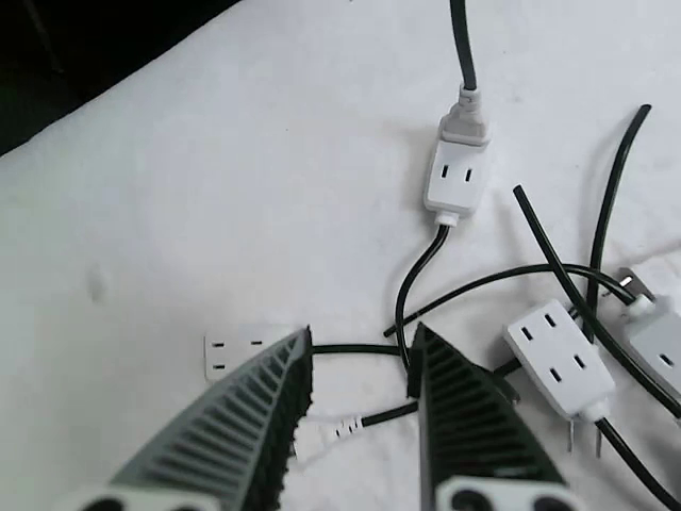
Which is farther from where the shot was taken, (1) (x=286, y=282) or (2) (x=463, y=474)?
(1) (x=286, y=282)

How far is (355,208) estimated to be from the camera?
10.82 inches

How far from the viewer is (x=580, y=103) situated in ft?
0.833

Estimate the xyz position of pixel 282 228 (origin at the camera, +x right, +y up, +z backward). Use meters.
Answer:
(-0.035, 0.016, -0.283)

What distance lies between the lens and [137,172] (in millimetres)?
310

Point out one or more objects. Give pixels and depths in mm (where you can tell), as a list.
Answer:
- black cable (362, 349)
- flat white socket (239, 352)
- white plug (320, 437): 257 mm
- white outlet socket (457, 176): 244 mm

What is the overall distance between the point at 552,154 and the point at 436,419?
0.205 metres

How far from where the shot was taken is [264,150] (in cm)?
29.2

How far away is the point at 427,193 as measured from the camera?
248 millimetres

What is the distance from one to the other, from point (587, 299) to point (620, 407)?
53 mm

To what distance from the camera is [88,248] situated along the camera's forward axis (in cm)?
31.1

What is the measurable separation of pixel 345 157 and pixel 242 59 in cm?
9.5

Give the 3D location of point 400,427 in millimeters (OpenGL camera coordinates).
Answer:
(31, -91, -255)

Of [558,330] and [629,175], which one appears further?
[629,175]

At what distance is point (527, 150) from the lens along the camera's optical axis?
257 mm

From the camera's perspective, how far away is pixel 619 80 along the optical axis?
25.1 centimetres

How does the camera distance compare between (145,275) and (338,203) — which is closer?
(338,203)

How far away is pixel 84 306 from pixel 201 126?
0.136 meters
